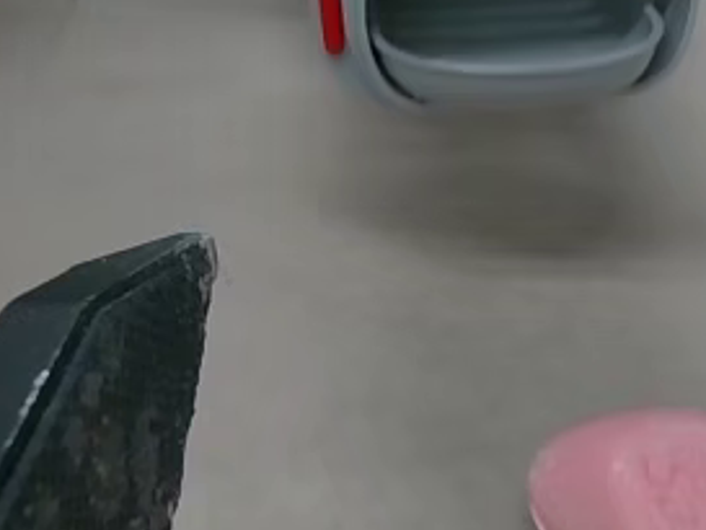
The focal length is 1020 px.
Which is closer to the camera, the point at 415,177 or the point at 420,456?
the point at 420,456

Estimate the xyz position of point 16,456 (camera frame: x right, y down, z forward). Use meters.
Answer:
(-0.020, 0.011, 0.066)

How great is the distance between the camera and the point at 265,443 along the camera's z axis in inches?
7.54

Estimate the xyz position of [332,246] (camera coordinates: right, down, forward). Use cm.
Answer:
(-0.4, -0.4, 22.9)

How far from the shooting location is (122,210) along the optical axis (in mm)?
237

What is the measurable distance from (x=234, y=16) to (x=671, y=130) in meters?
0.130

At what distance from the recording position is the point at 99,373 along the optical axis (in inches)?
3.01

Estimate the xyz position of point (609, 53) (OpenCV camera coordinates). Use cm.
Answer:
(4.6, -3.8, 17.8)

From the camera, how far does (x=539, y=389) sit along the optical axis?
0.199 m

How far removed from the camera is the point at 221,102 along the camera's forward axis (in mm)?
267

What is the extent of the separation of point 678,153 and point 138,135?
136 mm

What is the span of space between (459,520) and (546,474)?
19mm

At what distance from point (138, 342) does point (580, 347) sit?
139mm

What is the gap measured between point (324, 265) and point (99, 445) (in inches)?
5.90

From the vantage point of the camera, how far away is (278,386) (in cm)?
20.1

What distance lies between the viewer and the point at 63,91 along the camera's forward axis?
0.271m

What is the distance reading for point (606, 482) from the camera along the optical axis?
0.527ft

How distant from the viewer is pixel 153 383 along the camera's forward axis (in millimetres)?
86

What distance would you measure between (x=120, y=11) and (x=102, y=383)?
24.2 centimetres
